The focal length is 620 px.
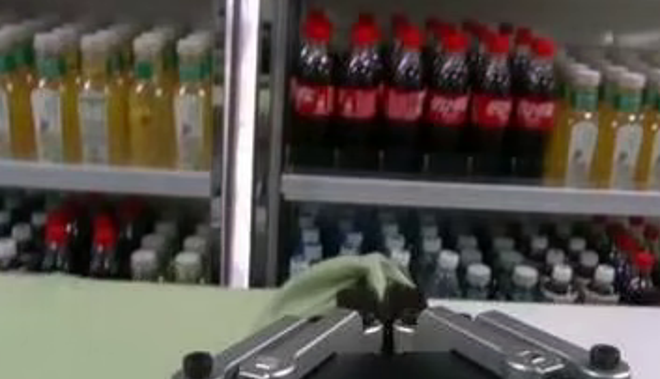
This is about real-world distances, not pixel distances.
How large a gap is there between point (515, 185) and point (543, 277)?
0.584 ft

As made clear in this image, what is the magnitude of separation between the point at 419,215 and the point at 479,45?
362mm

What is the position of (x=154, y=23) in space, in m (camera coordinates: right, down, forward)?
(-0.348, -0.332, 1.241)

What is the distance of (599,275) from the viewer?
1.020 m

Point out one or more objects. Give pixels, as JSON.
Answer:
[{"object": "shirt", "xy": [324, 286]}]

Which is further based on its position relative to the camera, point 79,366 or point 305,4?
point 305,4

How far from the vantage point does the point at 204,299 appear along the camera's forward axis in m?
0.441

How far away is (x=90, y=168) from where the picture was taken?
96.3 cm

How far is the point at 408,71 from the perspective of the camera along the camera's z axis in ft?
3.120

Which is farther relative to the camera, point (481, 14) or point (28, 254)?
point (481, 14)

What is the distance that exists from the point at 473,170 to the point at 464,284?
198mm

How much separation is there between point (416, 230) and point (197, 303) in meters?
0.771

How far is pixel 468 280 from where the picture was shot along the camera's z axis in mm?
1022

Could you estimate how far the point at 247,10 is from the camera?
0.799m

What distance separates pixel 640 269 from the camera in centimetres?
101.1

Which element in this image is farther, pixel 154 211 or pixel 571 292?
pixel 154 211

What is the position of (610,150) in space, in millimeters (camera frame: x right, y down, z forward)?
(454, -63, 972)

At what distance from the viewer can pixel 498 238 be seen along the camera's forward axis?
1.186 meters
